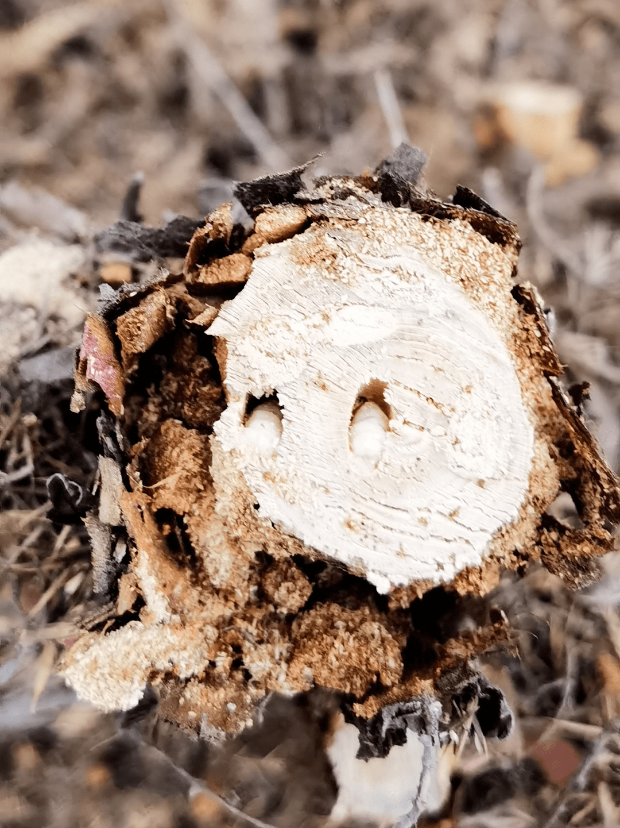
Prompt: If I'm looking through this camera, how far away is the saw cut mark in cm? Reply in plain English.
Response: The camera is separated from the saw cut mark by 17.0 cm.

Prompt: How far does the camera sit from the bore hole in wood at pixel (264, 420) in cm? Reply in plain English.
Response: Relative to the camera, the bore hole in wood at pixel (264, 420) sits at a depth of 16.9 cm.

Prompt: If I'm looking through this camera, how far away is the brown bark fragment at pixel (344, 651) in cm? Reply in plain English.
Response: Seen from the camera, the brown bark fragment at pixel (344, 651) lies at a depth of 17.7 cm.

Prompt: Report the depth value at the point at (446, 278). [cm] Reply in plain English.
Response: From the lens, the point at (446, 278) is about 17.4 cm away.

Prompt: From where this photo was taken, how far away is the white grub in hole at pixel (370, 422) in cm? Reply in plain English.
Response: The distance from the camera to the white grub in hole at pixel (370, 422) is 16.9 cm.

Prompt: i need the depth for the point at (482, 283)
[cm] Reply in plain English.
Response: The range from the camera to the point at (482, 283) is 17.6 cm.

